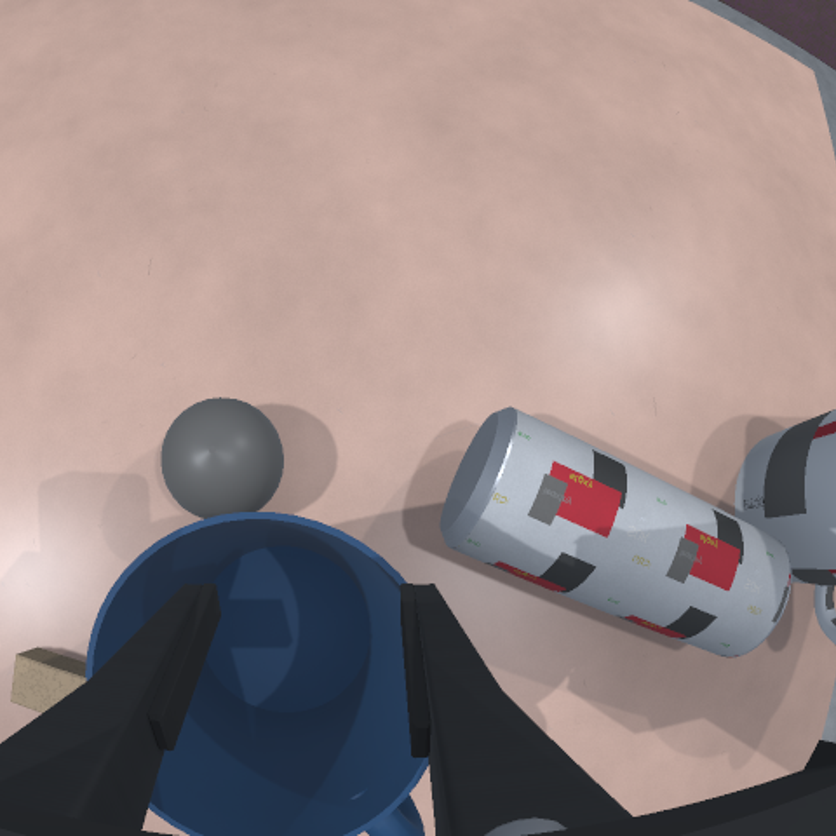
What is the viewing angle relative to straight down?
~16 deg
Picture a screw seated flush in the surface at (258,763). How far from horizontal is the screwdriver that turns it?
~3 deg
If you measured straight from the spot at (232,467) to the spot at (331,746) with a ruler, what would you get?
~9.2 cm
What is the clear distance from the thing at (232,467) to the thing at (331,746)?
~0.7 cm
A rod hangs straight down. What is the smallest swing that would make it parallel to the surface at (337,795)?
~1 deg
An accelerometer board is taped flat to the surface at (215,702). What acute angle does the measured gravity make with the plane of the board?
~6 deg
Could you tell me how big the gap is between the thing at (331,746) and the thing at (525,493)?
~2.8 cm
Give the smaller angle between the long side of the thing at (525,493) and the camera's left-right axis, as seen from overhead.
~23 deg
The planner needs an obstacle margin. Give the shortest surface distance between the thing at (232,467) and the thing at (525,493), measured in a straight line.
~5.8 cm
